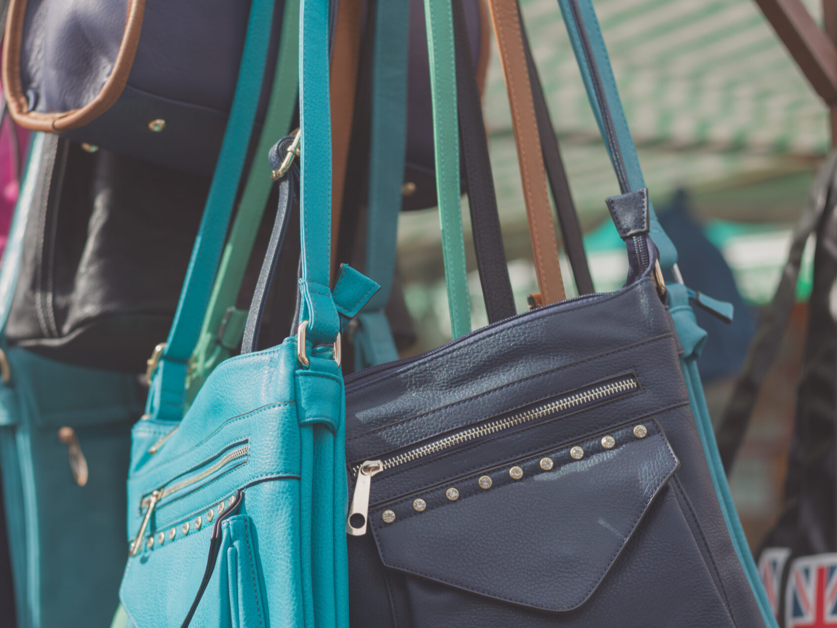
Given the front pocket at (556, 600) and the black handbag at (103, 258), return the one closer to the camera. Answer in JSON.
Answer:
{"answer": "front pocket"}
